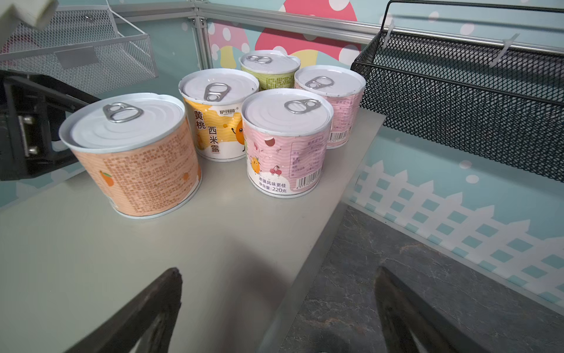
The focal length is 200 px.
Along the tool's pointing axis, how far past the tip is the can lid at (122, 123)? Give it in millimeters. About 74 millimeters, forward only.
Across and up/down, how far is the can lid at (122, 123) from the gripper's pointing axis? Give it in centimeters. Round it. It's 10 centimeters to the left and 5 centimeters up in the gripper's frame.
